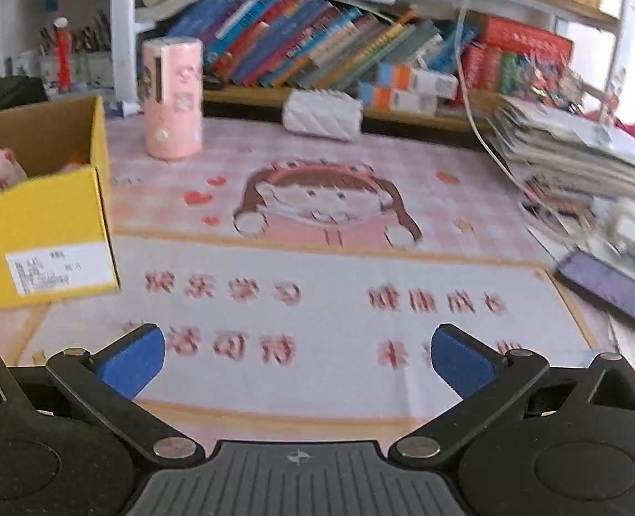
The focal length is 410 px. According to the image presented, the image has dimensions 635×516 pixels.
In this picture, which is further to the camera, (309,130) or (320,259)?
(309,130)

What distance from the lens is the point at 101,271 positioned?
0.307m

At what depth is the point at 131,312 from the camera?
311mm

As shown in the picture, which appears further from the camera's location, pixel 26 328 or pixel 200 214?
pixel 200 214

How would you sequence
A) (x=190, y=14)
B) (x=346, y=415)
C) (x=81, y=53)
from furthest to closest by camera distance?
(x=81, y=53)
(x=190, y=14)
(x=346, y=415)

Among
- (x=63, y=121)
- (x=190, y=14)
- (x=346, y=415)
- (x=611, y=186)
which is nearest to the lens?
(x=346, y=415)

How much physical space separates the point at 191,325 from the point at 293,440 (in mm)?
124

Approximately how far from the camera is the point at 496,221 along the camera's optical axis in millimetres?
501

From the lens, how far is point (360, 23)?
0.670 m

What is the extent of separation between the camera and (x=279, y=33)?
680 mm

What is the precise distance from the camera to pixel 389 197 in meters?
0.519

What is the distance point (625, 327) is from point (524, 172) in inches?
11.48

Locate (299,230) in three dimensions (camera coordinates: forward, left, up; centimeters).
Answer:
(43.5, 1.9, 2.9)

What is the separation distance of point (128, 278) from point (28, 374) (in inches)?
11.33

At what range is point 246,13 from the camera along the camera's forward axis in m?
0.655

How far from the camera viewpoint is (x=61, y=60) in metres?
0.613

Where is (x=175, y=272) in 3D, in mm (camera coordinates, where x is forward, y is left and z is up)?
(357, 127, -14)

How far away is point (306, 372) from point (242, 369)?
46mm

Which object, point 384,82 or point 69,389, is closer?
point 69,389

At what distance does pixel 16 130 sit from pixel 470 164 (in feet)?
2.176

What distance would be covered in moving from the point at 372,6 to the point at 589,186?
49.0 cm

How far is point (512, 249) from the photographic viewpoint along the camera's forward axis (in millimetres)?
450

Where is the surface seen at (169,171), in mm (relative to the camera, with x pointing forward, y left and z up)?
(509, 193, 111)
